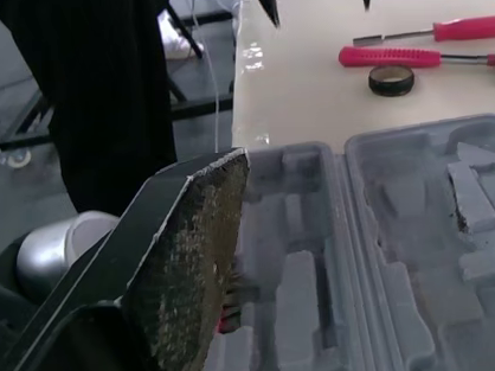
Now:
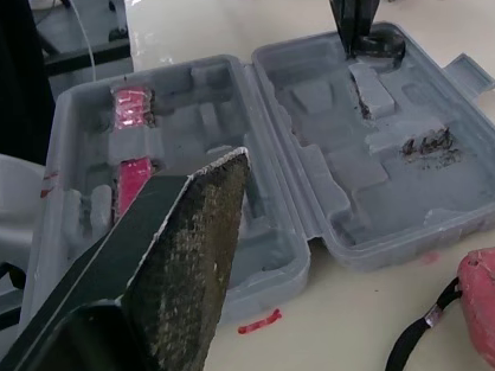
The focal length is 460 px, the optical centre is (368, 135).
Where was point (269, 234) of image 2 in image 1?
out of view
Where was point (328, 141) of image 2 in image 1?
[417, 255]
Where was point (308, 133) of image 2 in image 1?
[396, 242]
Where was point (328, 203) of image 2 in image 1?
[409, 345]
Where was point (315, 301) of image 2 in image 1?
out of view
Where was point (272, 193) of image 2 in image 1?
[347, 320]
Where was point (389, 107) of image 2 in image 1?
[489, 221]
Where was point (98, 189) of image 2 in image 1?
hidden
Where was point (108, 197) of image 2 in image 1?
hidden
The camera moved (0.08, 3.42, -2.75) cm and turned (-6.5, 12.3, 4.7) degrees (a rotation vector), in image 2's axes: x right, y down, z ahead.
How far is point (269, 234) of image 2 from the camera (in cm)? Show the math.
Match in image 1: out of view, so can't triangulate
Depth: about 23.3 cm
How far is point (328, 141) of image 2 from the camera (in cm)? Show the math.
Match in image 1: (417, 255)
Lens distortion: small
Corrected for the turn = (417, 255) rotated by (6.5, -12.3, -4.7) degrees = (325, 200)
Disparity in y = 200 - 141 = 59 px
Pixels from centre = 200 - 135 = 65 px
Depth = (focal length * move down - pixels from centre * move ahead) / disparity = (460 * 3.42 - 65 * (-2.75)) / 59 = (1573.2 - (-178.75)) / 59 = 1751.95 / 59 = 29.7 cm
